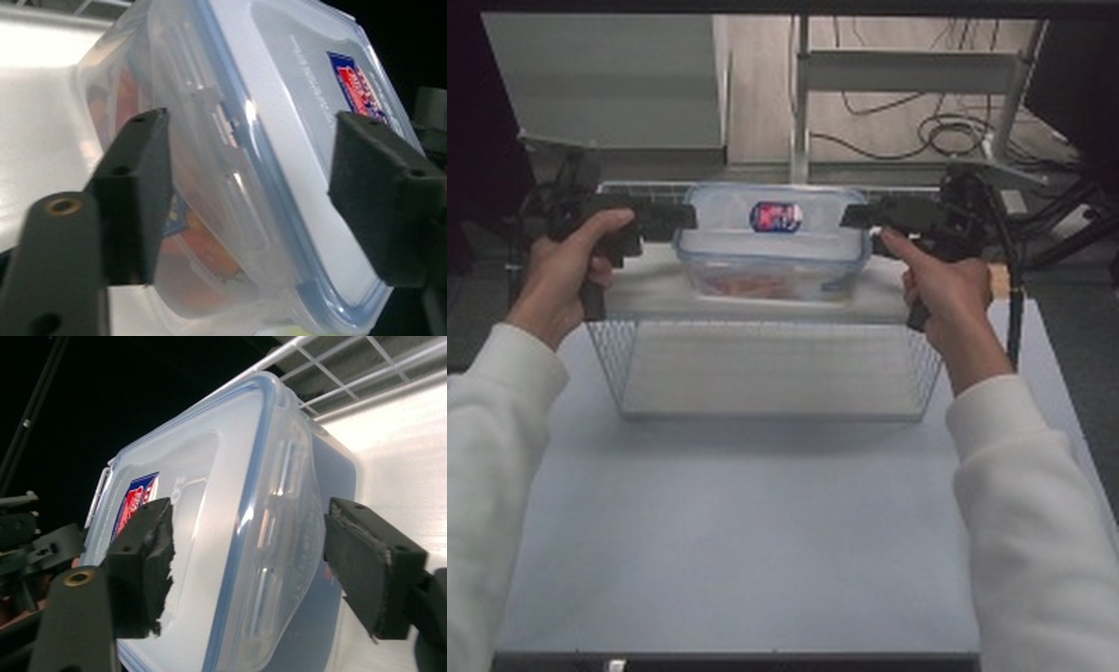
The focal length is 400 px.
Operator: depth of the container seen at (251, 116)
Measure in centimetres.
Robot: approximately 16.5cm
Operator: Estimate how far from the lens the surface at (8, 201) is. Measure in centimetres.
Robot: approximately 30.2cm
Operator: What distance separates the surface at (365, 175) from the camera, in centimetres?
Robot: approximately 9.5cm
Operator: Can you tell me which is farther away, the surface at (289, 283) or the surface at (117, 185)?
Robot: the surface at (289, 283)
